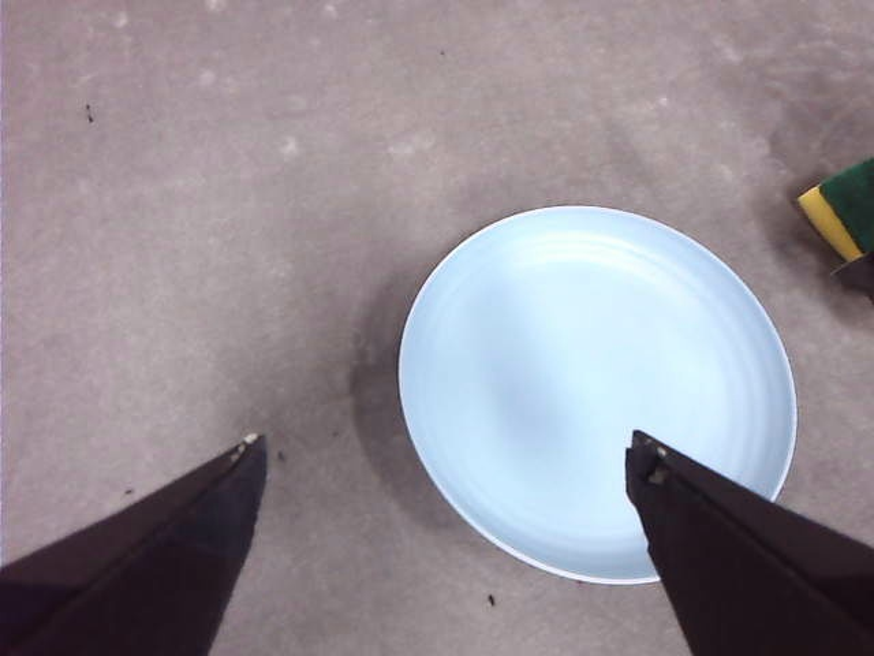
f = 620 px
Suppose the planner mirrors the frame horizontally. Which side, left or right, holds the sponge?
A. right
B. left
B
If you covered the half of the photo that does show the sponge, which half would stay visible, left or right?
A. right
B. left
B
